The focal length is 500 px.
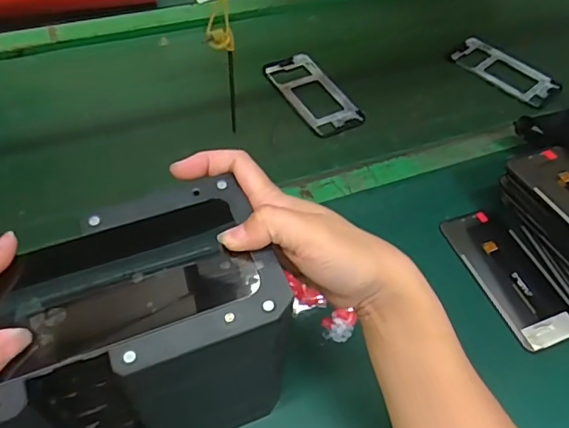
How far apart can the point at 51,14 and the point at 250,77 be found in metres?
0.345

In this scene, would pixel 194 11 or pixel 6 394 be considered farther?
pixel 194 11

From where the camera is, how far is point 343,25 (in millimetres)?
808

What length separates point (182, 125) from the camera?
652 mm

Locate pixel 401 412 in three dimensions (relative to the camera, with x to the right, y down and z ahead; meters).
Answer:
(0.080, 0.135, 0.342)

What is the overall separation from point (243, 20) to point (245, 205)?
0.547 metres

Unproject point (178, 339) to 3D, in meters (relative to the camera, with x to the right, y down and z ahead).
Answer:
(-0.057, 0.067, 0.268)

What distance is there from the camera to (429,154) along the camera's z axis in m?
0.608

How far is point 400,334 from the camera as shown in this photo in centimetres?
32.6

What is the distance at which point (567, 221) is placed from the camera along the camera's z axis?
46.2 centimetres

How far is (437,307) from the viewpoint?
0.327 metres

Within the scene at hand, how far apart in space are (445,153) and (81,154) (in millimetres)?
455

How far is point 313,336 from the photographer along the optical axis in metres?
0.455

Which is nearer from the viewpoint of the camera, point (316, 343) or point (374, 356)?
point (374, 356)

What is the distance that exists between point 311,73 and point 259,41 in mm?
111

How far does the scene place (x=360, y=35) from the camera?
79.9 centimetres

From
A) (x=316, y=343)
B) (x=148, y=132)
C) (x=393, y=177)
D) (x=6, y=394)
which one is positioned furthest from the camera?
(x=148, y=132)

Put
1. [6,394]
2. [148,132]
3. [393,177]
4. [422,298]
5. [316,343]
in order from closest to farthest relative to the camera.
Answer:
1. [6,394]
2. [422,298]
3. [316,343]
4. [393,177]
5. [148,132]

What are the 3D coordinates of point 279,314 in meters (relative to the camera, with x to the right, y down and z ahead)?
(-0.003, 0.056, 0.280)

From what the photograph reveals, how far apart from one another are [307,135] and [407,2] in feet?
1.131

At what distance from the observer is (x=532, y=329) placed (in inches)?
18.57

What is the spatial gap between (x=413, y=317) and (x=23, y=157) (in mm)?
540

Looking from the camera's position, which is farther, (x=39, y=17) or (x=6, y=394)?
(x=39, y=17)
